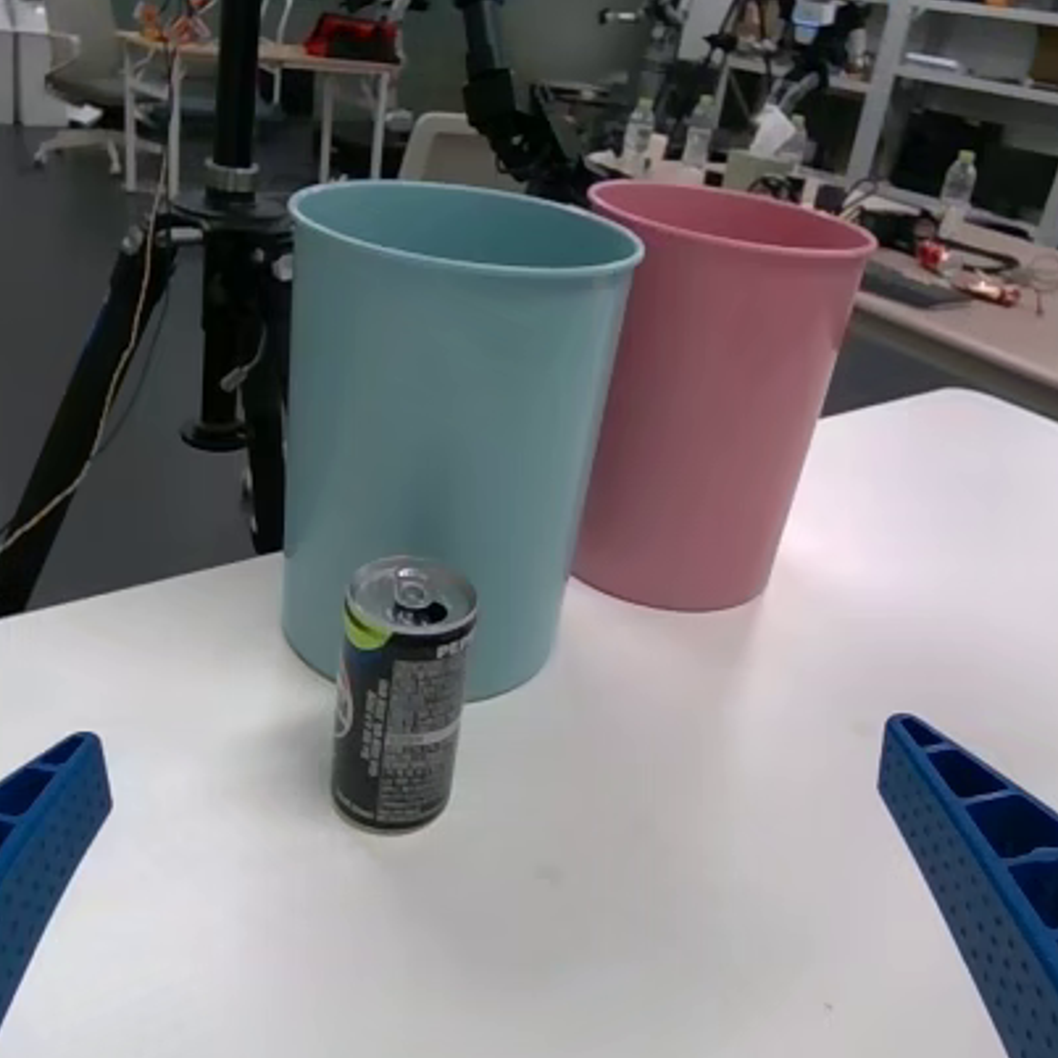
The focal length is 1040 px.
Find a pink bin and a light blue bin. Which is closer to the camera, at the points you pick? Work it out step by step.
Pink bin: at (730, 348), depth ≈ 54.0 cm
Light blue bin: at (461, 380), depth ≈ 42.7 cm
Depths: 42.7 < 54.0
Closer: light blue bin
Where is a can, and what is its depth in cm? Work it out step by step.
Position in the image: (403, 659)
Opposite edges: (390, 829), (415, 559)
Apparent size = √((415 - 390)² + (829 - 559)²) = 271 px
Actual size ≈ 11.1 cm
Depth = focal length × actual size / apparent size = 1040 × 11.1 / 271 = 42.6 cm
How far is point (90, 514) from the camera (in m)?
2.372
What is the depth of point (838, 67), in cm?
572.8
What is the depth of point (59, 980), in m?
0.347
